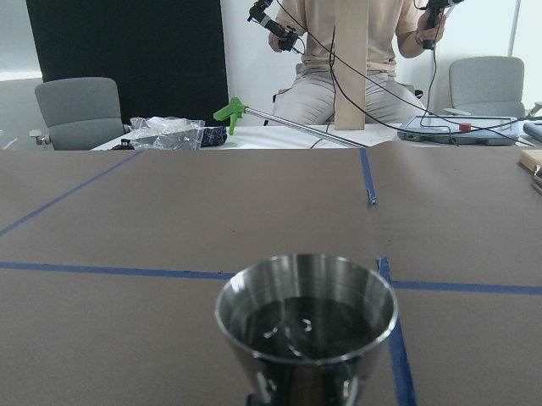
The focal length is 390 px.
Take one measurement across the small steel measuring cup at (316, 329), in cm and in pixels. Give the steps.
Physical span ~ 4.6 cm
Opposite edges: (221, 329), (392, 329)
Span in the image = 392 - 221 = 171 px
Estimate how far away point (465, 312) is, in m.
0.272
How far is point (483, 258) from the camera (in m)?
0.334
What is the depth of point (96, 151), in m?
0.756
